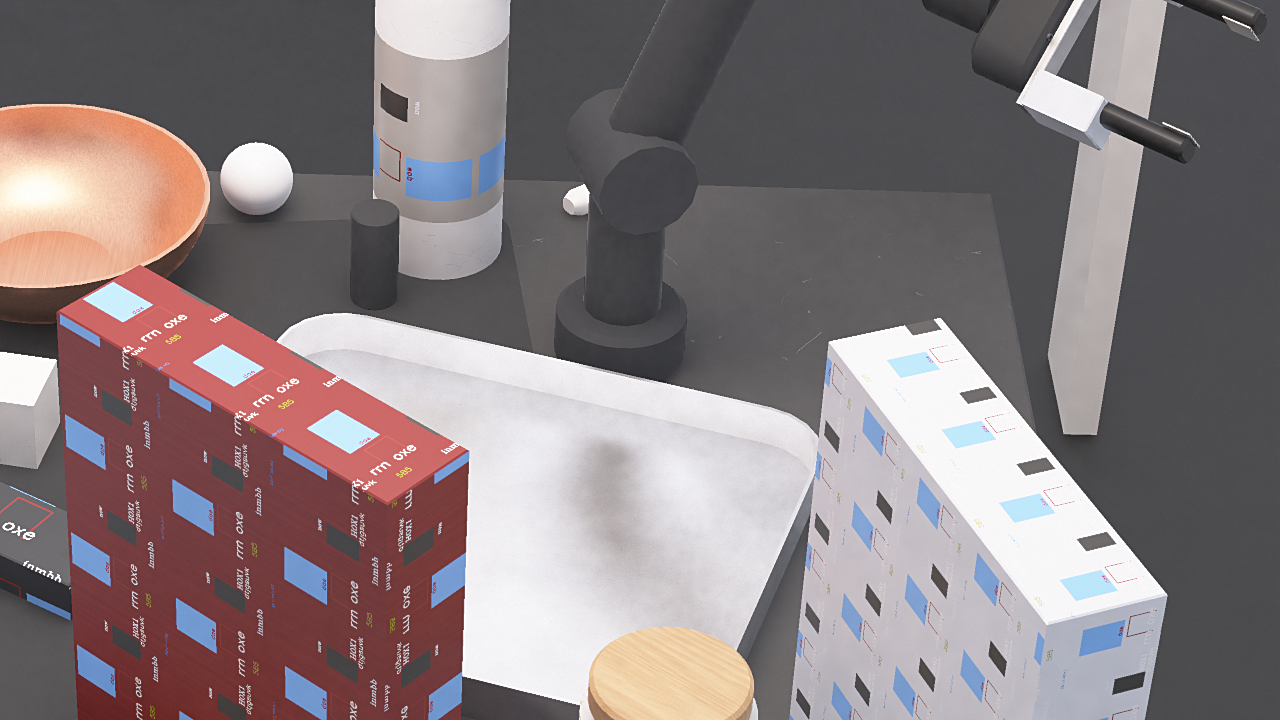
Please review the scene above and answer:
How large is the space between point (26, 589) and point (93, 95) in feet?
7.105

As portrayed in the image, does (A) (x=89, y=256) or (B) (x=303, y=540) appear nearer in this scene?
(B) (x=303, y=540)

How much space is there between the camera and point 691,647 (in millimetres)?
1607

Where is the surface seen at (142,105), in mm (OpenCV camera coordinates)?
(-545, -279, 3929)

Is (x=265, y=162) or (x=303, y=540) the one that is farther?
(x=265, y=162)

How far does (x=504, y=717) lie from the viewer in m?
1.777

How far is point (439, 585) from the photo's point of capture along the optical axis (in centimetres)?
154.8

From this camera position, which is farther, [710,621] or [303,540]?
[710,621]

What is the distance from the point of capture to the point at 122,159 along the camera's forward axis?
211.4cm

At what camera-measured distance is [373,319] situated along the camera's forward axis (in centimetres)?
200.7

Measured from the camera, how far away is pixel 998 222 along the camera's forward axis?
3833mm

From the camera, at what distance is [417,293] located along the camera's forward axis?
6.808ft

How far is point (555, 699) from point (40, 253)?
1.636 ft

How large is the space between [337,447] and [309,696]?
0.135 m

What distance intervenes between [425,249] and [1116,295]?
1.476 meters

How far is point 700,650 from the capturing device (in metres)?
1.606

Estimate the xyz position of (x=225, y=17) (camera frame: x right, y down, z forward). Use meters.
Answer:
(-0.473, -0.391, 4.087)
